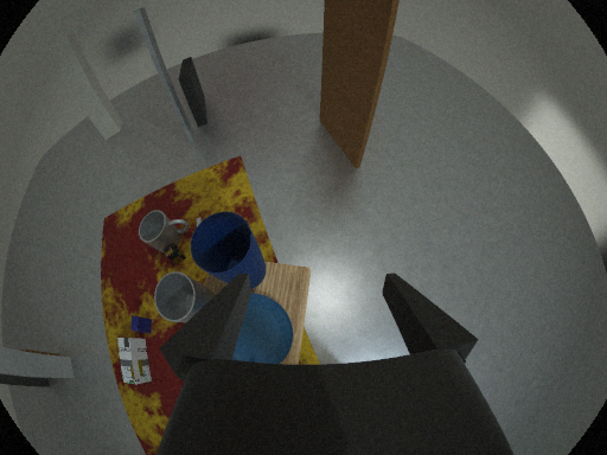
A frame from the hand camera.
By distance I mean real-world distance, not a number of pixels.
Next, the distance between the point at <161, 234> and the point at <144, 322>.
approx. 20 cm
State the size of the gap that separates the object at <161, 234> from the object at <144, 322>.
approx. 16 cm
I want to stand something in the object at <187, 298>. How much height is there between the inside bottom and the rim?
approx. 10 cm
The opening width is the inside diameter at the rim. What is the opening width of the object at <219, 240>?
approx. 9 cm
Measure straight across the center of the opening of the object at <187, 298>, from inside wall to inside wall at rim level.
approx. 8 cm
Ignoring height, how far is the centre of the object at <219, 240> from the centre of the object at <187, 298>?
approx. 13 cm
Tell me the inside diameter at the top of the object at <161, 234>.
approx. 7 cm
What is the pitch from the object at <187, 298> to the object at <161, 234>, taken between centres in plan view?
approx. 19 cm
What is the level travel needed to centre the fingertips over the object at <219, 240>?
approx. 16 cm
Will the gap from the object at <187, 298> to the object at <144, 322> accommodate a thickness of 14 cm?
no
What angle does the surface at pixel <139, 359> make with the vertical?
approx. 0°
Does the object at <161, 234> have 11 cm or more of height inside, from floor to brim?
no
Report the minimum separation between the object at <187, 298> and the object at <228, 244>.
approx. 4 cm
